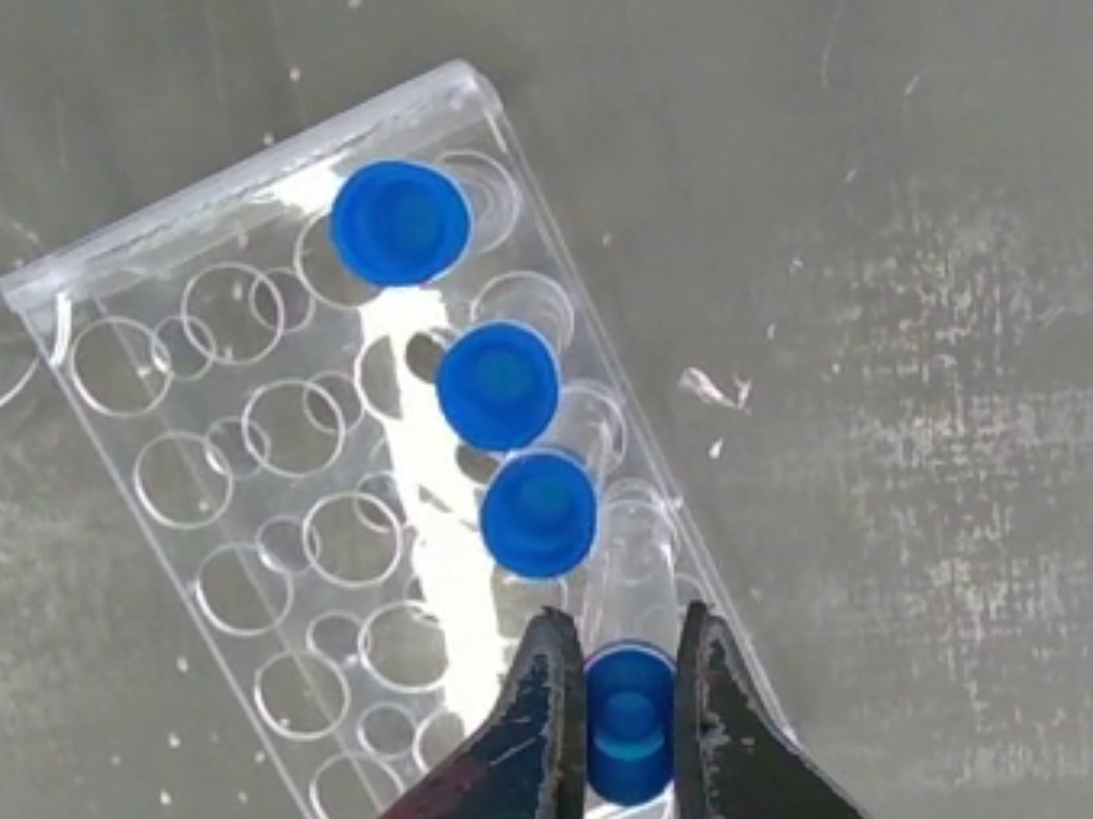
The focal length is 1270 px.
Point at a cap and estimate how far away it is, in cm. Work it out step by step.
Location: (494, 382)
Opposite edges: (498, 324), (498, 449)
Apparent size = 449 - 324 = 125 px
Actual size ≈ 1.3 cm
Depth = focal length * actual size / apparent size = 1270 * 1.3 / 125 = 13.2 cm
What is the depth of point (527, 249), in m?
0.216
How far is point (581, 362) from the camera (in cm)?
22.0
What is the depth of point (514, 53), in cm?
20.9
